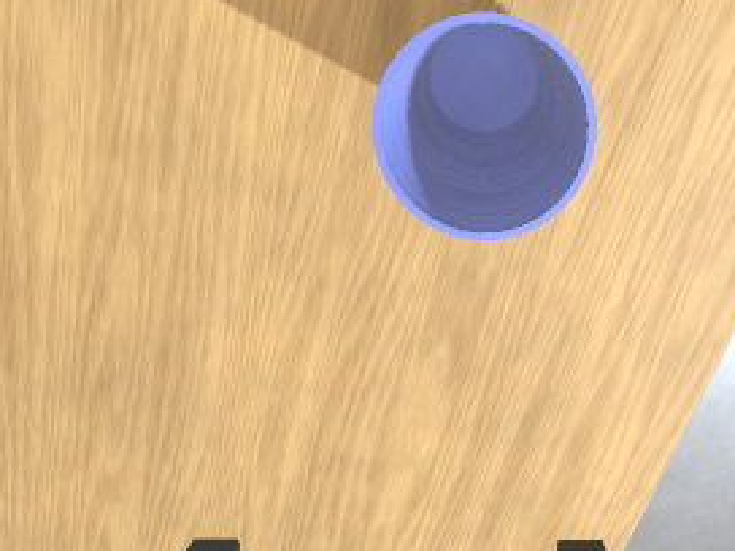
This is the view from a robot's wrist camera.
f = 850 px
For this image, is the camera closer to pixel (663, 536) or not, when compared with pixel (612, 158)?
nope
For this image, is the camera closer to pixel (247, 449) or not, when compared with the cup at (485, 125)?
nope
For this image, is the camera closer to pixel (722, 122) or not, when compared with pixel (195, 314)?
yep
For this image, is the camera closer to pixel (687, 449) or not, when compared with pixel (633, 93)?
nope
